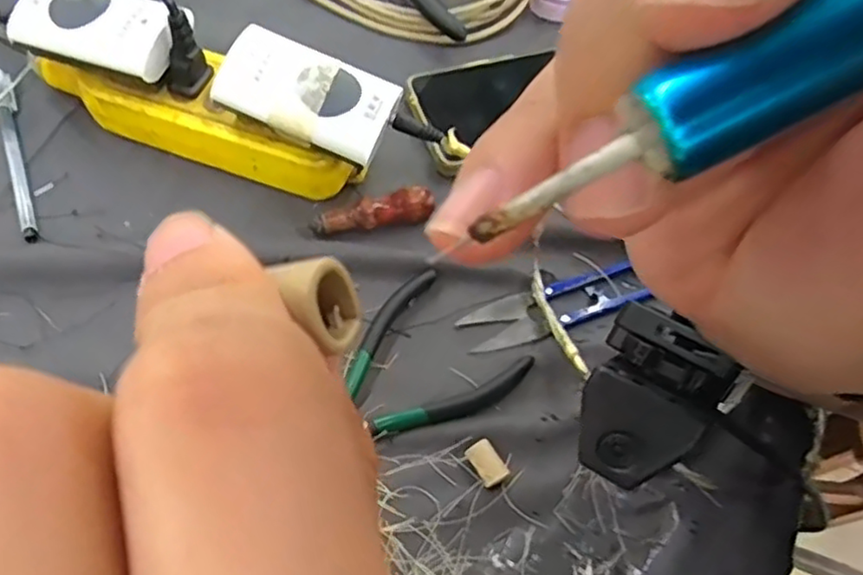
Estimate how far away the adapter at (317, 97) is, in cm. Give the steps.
Endpoints: (223, 60), (384, 129)
Actual span: about 9.2 cm
Span in the image = sqrt((384 - 223)^2 + (129 - 60)^2) = 175 px
Focal length: about 660 px
Depth = focal length * actual span / span in the image = 660 * 9.2 / 175 = 34.7 cm
